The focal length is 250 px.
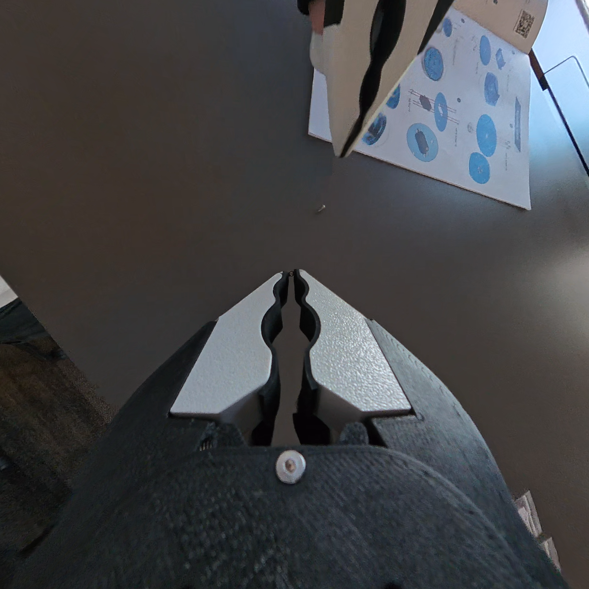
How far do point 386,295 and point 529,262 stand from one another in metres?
0.21

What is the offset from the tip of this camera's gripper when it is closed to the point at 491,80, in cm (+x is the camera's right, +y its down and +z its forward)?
(23.4, -23.8, 13.7)

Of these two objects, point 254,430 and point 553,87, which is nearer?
point 254,430

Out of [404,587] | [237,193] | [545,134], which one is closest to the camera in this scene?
[404,587]

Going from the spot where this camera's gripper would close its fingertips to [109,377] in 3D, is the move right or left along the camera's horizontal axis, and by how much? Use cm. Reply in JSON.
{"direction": "left", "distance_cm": 11.3}

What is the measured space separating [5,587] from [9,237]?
2.039 ft

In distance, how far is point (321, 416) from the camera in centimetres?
7.4

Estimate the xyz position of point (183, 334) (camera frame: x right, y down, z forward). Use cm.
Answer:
(-7.6, 2.7, 16.8)

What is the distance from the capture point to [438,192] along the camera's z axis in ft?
0.83

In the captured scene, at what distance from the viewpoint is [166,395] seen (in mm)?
68

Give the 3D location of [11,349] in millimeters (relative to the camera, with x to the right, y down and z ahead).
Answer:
(-1162, 228, 1016)

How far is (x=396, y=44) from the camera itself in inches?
5.44

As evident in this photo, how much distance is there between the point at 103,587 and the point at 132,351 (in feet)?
0.47

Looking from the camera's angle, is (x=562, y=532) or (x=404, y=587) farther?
(x=562, y=532)

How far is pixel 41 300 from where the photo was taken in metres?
0.14

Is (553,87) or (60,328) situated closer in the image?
(60,328)

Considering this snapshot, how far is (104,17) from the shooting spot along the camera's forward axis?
0.17m

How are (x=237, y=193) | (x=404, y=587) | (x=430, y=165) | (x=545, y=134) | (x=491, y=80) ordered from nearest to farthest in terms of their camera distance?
(x=404, y=587) → (x=237, y=193) → (x=430, y=165) → (x=491, y=80) → (x=545, y=134)

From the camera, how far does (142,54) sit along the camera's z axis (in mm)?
173

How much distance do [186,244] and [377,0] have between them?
169 millimetres

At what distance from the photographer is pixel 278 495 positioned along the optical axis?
4.6cm

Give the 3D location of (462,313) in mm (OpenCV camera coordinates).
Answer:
(170, 19, 250)

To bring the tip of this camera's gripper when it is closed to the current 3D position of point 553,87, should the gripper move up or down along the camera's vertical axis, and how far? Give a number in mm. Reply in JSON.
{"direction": "up", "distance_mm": 266}

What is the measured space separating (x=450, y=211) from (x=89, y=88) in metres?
0.31

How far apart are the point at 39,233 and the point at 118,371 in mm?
94

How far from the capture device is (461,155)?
267mm

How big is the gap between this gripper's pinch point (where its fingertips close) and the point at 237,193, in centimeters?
8.3
